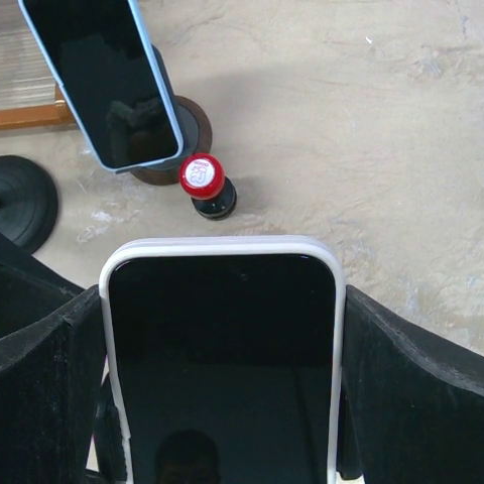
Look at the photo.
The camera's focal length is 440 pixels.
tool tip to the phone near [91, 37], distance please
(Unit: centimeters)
~24.5 centimeters.
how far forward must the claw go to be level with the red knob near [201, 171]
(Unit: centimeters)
~18.0 centimeters.
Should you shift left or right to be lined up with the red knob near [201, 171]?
Left.
